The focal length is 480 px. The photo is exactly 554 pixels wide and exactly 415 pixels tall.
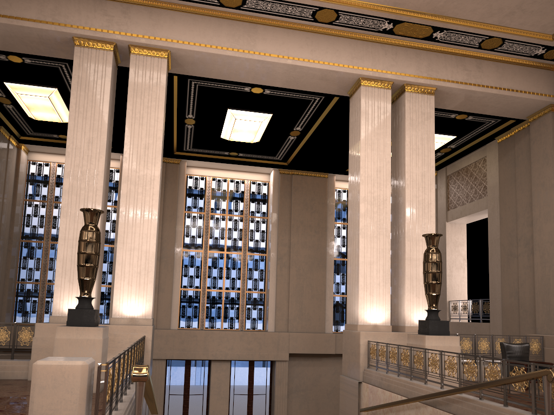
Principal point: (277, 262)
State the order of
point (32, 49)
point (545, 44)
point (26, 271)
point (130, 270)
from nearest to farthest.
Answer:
point (130, 270) → point (32, 49) → point (545, 44) → point (26, 271)

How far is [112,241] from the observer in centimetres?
1589

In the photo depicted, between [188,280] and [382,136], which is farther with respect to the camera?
[188,280]

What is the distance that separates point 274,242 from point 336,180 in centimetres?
355

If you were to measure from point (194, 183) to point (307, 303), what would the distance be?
226 inches

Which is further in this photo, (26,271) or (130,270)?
(26,271)

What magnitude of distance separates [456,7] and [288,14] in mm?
3282

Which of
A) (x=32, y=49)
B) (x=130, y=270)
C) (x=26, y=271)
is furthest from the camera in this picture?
(x=26, y=271)

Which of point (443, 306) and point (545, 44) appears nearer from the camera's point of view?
point (545, 44)

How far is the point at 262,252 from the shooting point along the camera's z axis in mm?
16926

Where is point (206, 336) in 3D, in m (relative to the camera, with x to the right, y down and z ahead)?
(-2.24, 2.38, 15.24)

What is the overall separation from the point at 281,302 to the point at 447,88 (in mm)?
8512

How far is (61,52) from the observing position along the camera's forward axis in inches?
378

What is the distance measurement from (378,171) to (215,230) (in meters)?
7.88

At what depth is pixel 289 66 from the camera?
984 centimetres

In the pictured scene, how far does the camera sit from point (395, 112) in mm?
10906

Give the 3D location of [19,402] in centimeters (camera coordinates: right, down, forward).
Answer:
(-329, 180, 608)

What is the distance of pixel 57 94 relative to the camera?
38.2 ft

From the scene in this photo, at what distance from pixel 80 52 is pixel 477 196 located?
36.6 ft

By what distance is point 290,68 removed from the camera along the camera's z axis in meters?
9.92

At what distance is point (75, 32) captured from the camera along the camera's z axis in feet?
29.2

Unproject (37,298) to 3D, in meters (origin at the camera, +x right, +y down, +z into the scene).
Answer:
(-7.66, 1.15, 15.22)

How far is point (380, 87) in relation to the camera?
10.3 m
